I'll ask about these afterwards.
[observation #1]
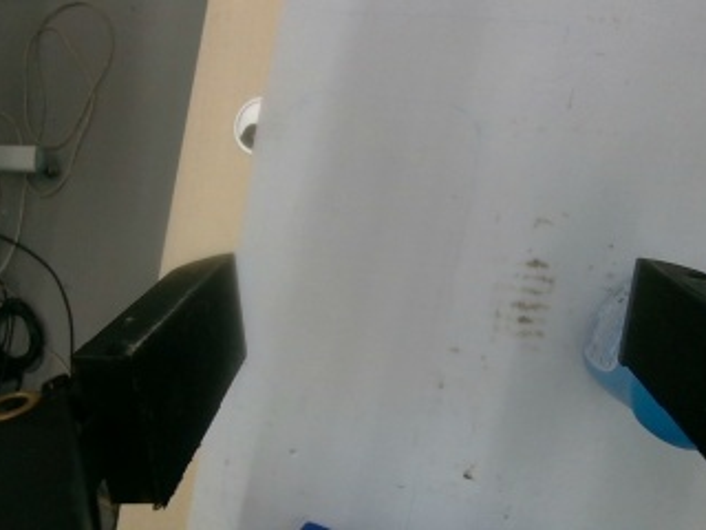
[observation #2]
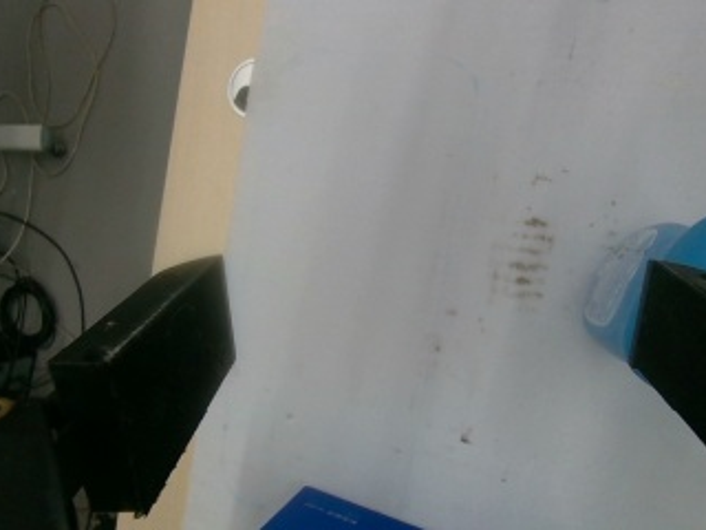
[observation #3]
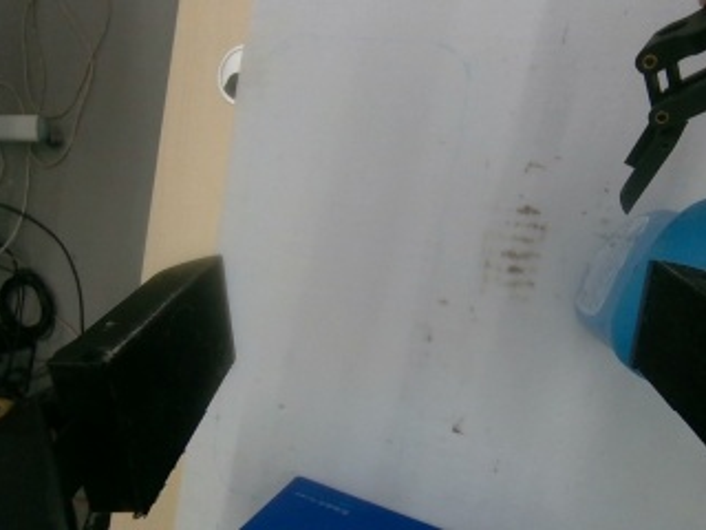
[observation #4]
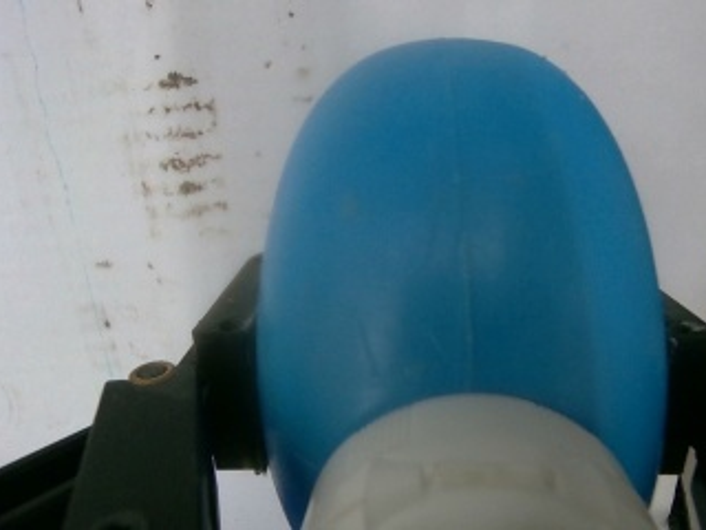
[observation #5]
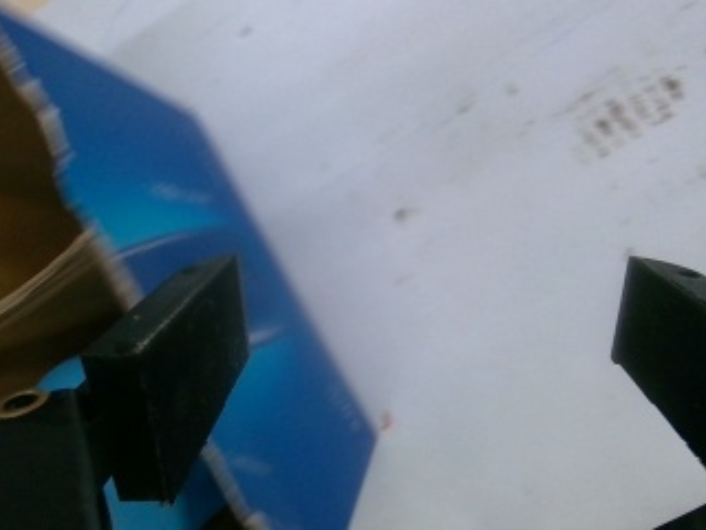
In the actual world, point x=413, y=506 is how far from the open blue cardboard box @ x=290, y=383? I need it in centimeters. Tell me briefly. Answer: About 14.9 cm apart.
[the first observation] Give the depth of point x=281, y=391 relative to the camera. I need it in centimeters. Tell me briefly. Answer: 43.5 cm or so.
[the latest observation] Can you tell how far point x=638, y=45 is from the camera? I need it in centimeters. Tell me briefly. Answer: Around 27.4 cm.
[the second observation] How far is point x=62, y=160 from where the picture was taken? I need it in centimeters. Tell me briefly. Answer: Its depth is about 139.6 cm.
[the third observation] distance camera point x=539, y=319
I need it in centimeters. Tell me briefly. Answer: Estimated at 35.1 cm.
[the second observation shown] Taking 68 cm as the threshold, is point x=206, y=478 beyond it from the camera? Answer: no
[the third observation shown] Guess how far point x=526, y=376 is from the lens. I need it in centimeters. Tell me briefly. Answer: 35.6 cm or so.
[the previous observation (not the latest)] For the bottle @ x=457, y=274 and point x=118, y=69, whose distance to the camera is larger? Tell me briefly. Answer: The farther one is point x=118, y=69.
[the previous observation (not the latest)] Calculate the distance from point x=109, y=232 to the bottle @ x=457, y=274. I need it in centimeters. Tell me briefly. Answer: Somewhere around 21.1 cm.
